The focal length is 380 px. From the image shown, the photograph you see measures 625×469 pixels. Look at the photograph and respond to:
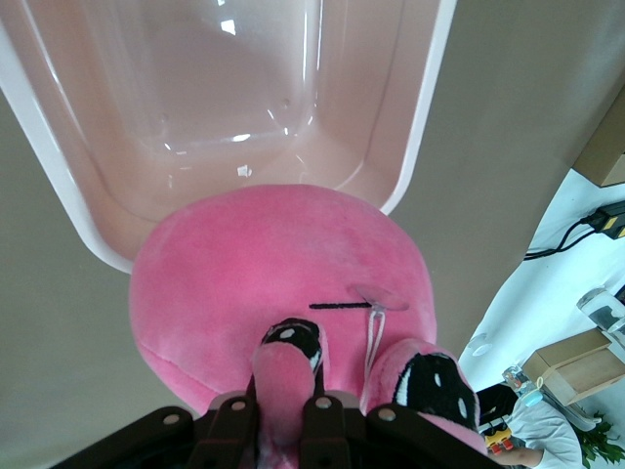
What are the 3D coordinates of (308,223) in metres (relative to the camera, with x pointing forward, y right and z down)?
(0.207, -0.004, -0.007)

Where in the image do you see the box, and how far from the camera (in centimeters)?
[235,106], 35.6 centimeters

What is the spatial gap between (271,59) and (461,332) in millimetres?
787

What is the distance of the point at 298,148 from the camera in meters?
0.40

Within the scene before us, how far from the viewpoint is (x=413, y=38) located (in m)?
0.26

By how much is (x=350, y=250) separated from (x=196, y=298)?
0.08m

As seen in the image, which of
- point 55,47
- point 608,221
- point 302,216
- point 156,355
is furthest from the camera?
point 608,221

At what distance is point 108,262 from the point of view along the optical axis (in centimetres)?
24.2

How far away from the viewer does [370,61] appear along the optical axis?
0.31 metres

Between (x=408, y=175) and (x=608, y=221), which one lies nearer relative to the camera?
(x=408, y=175)

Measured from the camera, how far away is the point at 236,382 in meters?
0.16

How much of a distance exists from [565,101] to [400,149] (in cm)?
37.9

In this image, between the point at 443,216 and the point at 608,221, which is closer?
the point at 443,216

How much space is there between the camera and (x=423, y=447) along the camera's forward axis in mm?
94

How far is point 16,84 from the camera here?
187mm

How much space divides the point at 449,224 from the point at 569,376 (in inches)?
38.08

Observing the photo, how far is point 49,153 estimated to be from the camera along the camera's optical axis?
0.21 metres

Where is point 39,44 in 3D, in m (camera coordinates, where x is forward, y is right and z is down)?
(0.225, -0.165, -0.115)

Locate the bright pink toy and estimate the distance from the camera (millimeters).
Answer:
(282,284), 182 millimeters
